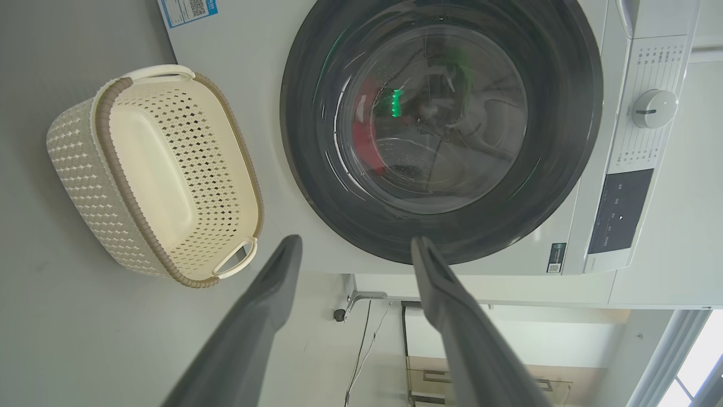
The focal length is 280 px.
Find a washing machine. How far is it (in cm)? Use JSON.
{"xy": [455, 122], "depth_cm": 46.3}
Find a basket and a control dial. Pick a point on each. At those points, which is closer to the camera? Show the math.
Basket: at (147, 150), depth ≈ 44.0 cm
Control dial: at (656, 103), depth ≈ 33.6 cm
Compare the depths: 33.6 < 44.0
Closer: control dial
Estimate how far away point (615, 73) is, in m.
0.340
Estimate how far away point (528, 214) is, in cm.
42.4
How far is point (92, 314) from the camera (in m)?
0.374
